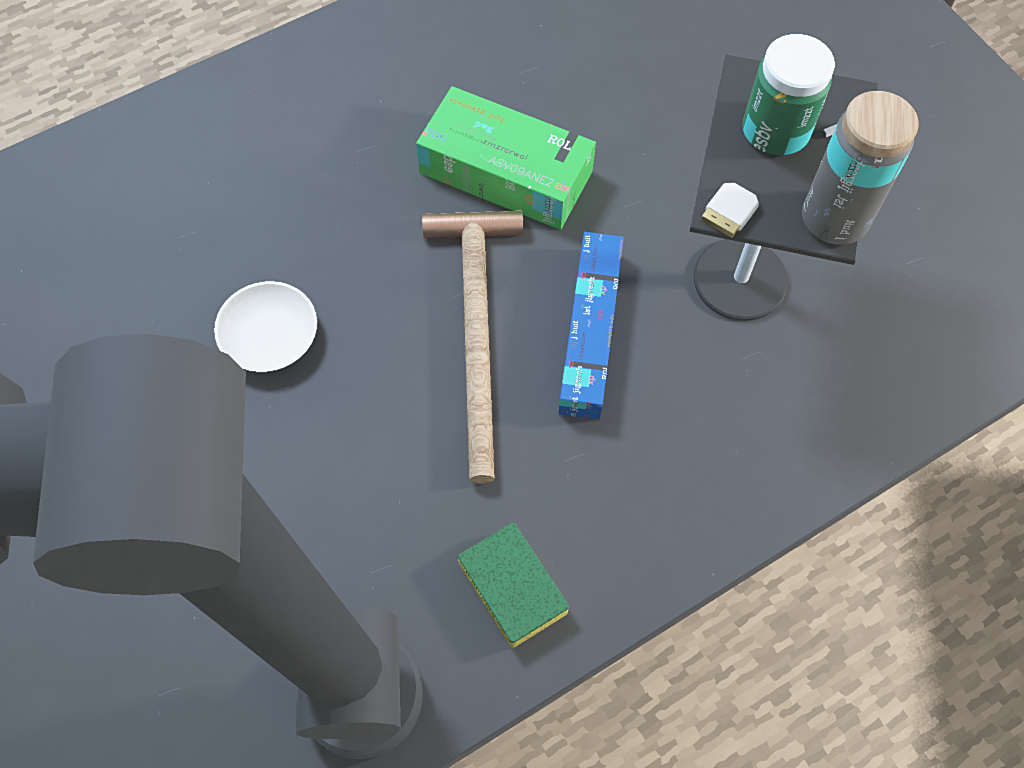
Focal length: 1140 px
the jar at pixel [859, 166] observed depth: 89.3cm
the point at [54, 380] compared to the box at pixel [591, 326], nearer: the point at [54, 380]
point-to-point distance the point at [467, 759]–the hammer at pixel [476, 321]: 84.5cm
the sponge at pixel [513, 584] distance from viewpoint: 107.7cm
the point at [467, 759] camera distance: 174.5cm
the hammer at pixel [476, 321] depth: 119.6cm
